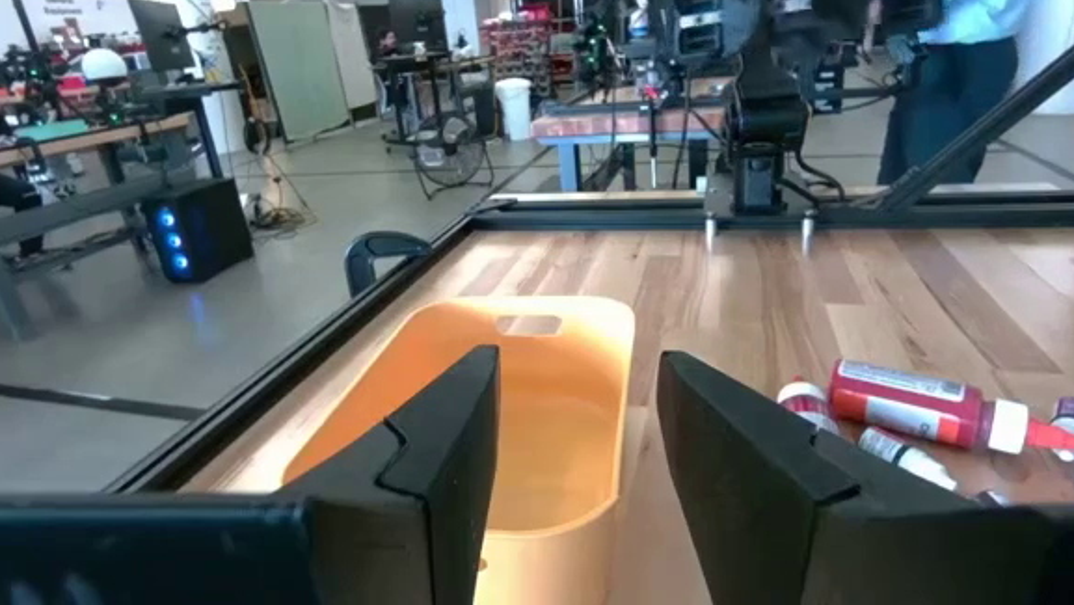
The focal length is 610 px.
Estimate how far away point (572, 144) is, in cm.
181.4
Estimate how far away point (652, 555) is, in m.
0.30
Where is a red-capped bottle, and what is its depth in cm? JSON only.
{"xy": [931, 408], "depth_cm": 33.8}
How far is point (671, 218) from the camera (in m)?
0.76
